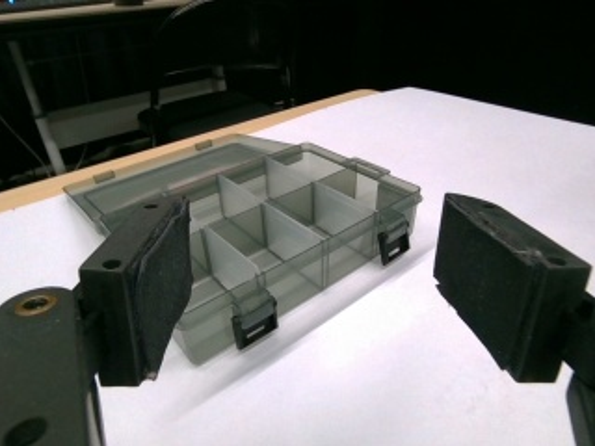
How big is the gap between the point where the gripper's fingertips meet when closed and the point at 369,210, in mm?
170

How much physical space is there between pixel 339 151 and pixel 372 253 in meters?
0.196

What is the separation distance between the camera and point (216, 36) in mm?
1038

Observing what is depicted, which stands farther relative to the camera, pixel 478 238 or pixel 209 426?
pixel 209 426

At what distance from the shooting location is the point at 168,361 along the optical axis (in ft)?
0.721

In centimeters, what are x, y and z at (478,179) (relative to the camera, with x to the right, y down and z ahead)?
(17.6, -4.3, 39.5)

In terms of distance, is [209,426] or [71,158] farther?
[71,158]

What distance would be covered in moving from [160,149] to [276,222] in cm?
29.9

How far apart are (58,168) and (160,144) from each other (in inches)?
27.26

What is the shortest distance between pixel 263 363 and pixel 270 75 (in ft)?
4.521

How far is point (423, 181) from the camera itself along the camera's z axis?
393 millimetres

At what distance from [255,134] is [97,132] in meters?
1.426

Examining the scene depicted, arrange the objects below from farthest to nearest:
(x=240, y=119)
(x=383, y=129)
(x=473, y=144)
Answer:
(x=240, y=119)
(x=383, y=129)
(x=473, y=144)

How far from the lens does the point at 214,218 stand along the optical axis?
344 mm

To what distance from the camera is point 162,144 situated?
1.165 m

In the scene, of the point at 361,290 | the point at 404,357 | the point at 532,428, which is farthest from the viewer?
the point at 361,290

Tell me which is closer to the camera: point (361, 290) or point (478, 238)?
point (478, 238)

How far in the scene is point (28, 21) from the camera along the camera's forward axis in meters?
0.890

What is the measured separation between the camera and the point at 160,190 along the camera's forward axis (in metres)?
0.382

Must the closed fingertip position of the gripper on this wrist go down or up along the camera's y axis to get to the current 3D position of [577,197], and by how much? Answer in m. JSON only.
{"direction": "up", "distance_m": 0.024}

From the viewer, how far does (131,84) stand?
1.756 metres

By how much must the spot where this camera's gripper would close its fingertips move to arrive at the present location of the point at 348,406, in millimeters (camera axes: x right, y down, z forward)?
(17, 87, 85)

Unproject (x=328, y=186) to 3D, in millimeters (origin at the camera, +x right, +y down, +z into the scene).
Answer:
(23, -27, 303)

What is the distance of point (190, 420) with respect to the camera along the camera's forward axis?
0.626 feet

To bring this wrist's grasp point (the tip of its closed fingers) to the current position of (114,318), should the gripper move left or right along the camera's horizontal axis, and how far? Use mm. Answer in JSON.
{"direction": "left", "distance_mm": 39}

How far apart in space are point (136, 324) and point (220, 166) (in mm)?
360

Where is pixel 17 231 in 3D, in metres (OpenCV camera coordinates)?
(-0.244, 0.007, 0.344)
